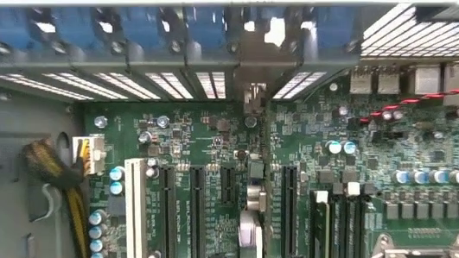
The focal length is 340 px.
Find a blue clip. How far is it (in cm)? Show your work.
Position in the image: (78, 28)
Opposite edges: (56, 28), (101, 28)
Size in the image = 101 - 56 = 45 px
Actual size ≈ 1.3 cm
Distance = focal length · actual size / size in the image = 340 · 1.3 / 45 = 9.8 cm
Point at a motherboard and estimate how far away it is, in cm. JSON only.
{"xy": [378, 178], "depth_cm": 23.1}
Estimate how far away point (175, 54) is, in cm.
11.9
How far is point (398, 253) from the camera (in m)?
0.232
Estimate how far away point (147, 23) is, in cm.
10.4
